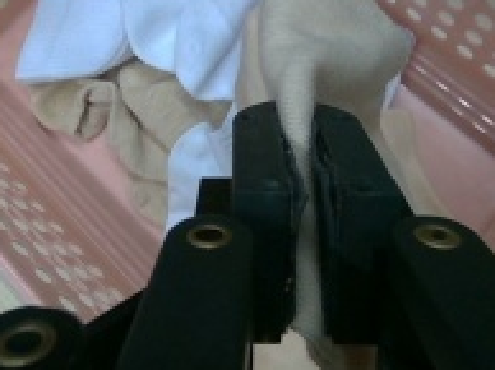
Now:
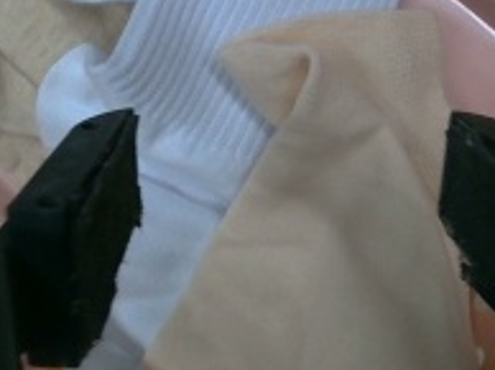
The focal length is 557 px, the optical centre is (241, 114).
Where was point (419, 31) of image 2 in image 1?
[401, 121]
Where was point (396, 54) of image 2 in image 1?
[387, 134]
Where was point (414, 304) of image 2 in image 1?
hidden
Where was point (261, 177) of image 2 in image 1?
hidden
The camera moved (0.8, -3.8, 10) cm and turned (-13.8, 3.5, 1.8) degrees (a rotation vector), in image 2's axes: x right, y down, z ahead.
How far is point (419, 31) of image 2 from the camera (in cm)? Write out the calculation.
Match in image 1: (401, 121)
Lens distortion: small
With the camera's turn undone = (401, 121) rotated by (13.8, -3.5, -1.8) degrees = (366, -19)
Shift in x = 366 - 419 = -53 px
Pixels from centre = 366 - 241 = 125 px
Depth = (focal length · move right - pixels from centre · move ahead) / shift = (557 · 0.8 - 125 · 10) / (-53) = (445.6 - 1250) / (-53) = -804.4 / (-53) = 15.2 cm
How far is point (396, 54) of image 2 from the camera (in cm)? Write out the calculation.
Match in image 1: (387, 134)
Lens distortion: small
With the camera's turn undone = (387, 134) rotated by (13.8, -3.5, -1.8) degrees = (352, -5)
Shift in y = -5 - 54 = -59 px
Pixels from centre = -5 - 114 = -119 px
Depth = (focal length · move down - pixels from centre · move ahead) / shift = (557 · (-3.8) - (-119) · 10) / (-59) = (-2116.6 - (-1190)) / (-59) = -926.6 / (-59) = 15.7 cm
